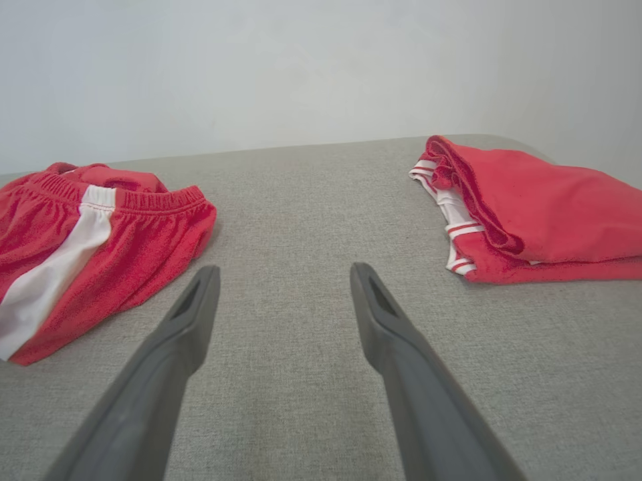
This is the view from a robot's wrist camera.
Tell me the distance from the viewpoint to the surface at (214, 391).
18.0 cm
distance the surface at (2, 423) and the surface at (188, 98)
55.5 cm
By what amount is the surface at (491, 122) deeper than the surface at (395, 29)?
9.7 cm
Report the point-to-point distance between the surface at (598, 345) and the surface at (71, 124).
78.8 cm
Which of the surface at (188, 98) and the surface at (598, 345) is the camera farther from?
the surface at (188, 98)
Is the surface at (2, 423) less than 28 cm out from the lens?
yes
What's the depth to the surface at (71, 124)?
58.5 cm
